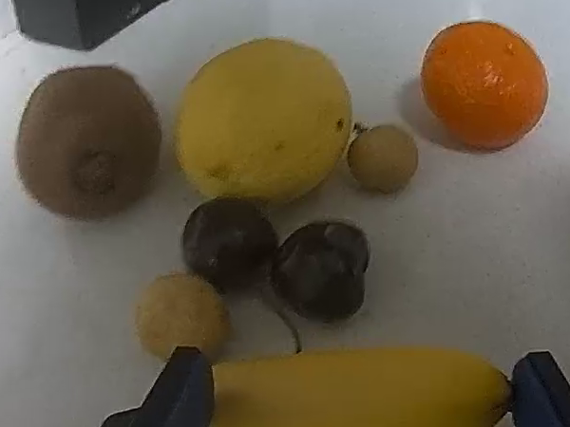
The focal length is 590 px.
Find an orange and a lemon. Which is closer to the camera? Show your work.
Orange: at (484, 85), depth ≈ 18.9 cm
Lemon: at (264, 120), depth ≈ 16.5 cm
Depths: 16.5 < 18.9
Answer: lemon
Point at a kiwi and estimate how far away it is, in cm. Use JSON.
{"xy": [88, 142], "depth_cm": 17.6}
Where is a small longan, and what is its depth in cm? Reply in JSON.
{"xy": [382, 158], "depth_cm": 19.0}
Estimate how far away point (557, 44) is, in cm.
26.4
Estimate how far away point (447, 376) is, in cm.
12.1
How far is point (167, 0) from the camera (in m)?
0.335
